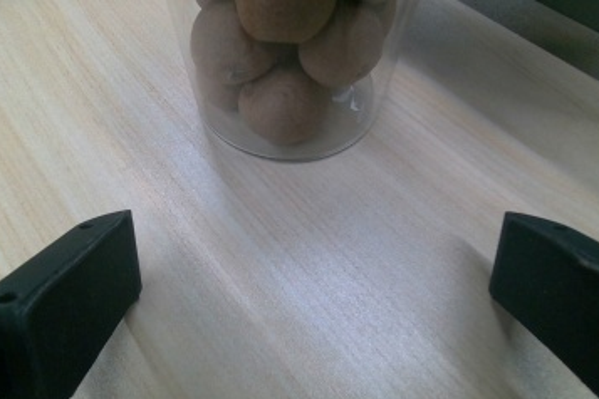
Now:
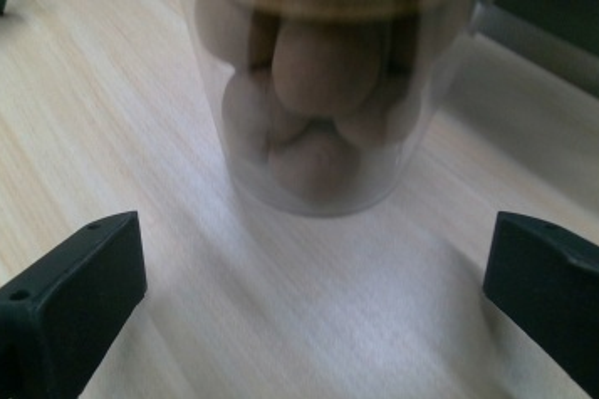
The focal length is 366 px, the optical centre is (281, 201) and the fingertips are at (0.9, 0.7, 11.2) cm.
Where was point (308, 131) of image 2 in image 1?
[274, 68]
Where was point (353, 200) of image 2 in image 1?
[321, 144]
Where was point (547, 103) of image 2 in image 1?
[513, 61]
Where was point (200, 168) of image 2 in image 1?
[173, 117]
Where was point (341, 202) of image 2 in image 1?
[310, 145]
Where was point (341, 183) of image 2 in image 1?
[308, 125]
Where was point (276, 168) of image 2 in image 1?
[245, 109]
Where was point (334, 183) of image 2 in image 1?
[302, 125]
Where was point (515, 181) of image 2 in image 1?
[479, 133]
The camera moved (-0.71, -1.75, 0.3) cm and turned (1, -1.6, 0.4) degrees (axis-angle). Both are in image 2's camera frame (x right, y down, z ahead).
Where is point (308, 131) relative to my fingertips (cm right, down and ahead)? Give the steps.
Match in image 1: (274, 68)
Lens distortion: small
Without the rotation = (274, 68) rotated by (-1, 1.6, -0.4) degrees = (283, 75)
Shift in y = 75 − 131 = -56 px
Pixels from centre = 75 − 201 = -126 px
Depth = (focal length × move down − pixels from centre × move ahead) ÷ shift = (366 × (-1.75) − (-126) × 0.3) ÷ (-56) = (-640.5 − (-37.8)) ÷ (-56) = -602.7 ÷ (-56) = 10.8 cm
Right of the camera = (x − centre x) × depth ÷ focal length = (308 − 281) × 10.8 ÷ 366 = 0.8 cm
Down from the camera = (y − centre y) × depth ÷ focal length = (131 − 201) × 10.8 ÷ 366 = -2.1 cm
From the fingertips = (right, down, depth) − fingertips = (0.8, -2.1, 10.8) − (0.9, 0.7, 11.2) = (-0.1, -2.8, -0.4) cm
Between the fingers? no
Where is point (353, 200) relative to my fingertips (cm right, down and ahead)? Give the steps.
Match in image 1: (321, 144)
Lens distortion: small
Without the rotation = (321, 144) rotated by (-1, 1.6, -0.4) degrees = (331, 150)
Shift in y = 150 − 200 = -50 px
Pixels from centre = 150 − 201 = -51 px
Depth = (focal length × move down − pixels from centre × move ahead) ÷ shift = (366 × (-1.75) − (-51) × 0.3) ÷ (-50) = (-640.5 − (-15.3)) ÷ (-50) = -625.2 ÷ (-50) = 12.5 cm
Right of the camera = (x − centre x) × depth ÷ focal length = (353 − 281) × 12.5 ÷ 366 = 2.5 cm
Down from the camera = (y − centre y) × depth ÷ focal length = (200 − 201) × 12.5 ÷ 366 = 0.0 cm
From the fingertips = (right, down, depth) − fingertips = (2.5, 0.0, 12.5) − (0.9, 0.7, 11.2) = (1.6, -0.7, 1.3) cm
Between the fingers? maybe
